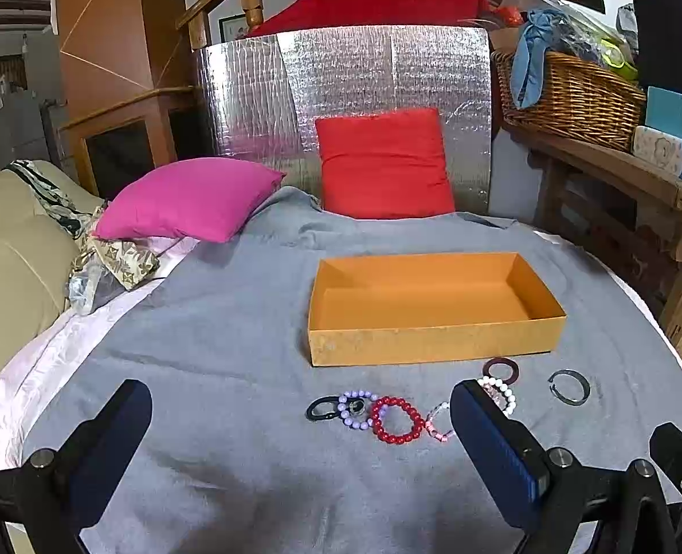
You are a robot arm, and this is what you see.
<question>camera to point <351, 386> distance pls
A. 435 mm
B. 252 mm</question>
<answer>A. 435 mm</answer>
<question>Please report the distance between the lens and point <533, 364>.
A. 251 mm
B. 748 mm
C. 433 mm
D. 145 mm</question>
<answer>C. 433 mm</answer>
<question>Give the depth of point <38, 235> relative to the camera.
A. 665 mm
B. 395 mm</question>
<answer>A. 665 mm</answer>
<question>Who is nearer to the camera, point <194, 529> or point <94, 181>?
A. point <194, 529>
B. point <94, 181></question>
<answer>A. point <194, 529></answer>
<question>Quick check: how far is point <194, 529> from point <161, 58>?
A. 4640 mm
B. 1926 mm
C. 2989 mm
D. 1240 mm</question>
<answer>D. 1240 mm</answer>
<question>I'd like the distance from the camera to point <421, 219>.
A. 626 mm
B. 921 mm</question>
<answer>B. 921 mm</answer>
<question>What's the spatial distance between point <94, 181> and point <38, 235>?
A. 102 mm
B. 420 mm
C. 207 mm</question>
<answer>B. 420 mm</answer>
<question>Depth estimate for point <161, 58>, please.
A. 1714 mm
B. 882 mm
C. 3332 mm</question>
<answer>B. 882 mm</answer>
